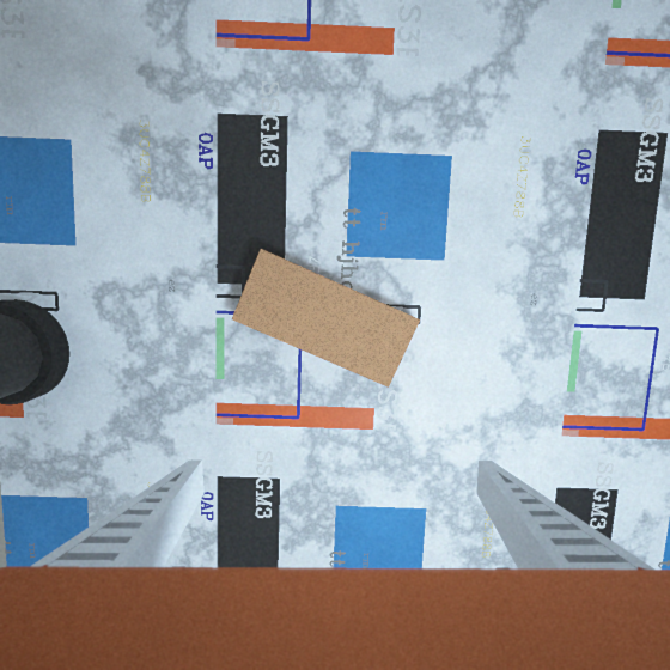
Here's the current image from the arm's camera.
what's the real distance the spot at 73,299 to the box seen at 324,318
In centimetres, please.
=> Roughly 22.2 centimetres.
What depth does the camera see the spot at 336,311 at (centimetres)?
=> Its depth is about 34.2 centimetres.
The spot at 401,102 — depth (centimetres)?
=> It's about 34.6 centimetres away.
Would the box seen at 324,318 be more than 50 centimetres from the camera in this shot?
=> Nope.
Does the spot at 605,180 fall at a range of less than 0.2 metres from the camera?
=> Nope.
